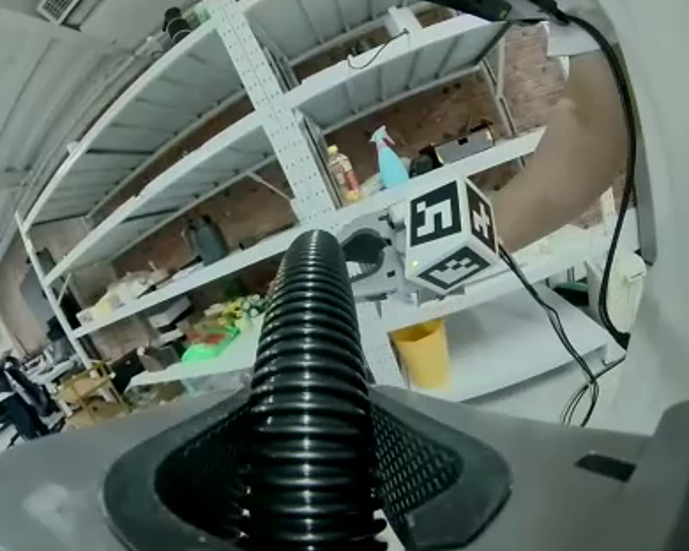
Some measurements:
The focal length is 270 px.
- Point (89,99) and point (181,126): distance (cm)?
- Roughly 95.6 centimetres.
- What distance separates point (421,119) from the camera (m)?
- It's roughly 1.284 metres from the lens.
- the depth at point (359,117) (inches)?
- It's about 50.2 inches away.
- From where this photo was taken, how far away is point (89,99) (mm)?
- That's 1182 millimetres.
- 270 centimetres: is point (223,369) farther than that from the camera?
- Nope.
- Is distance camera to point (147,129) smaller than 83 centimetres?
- Nope.
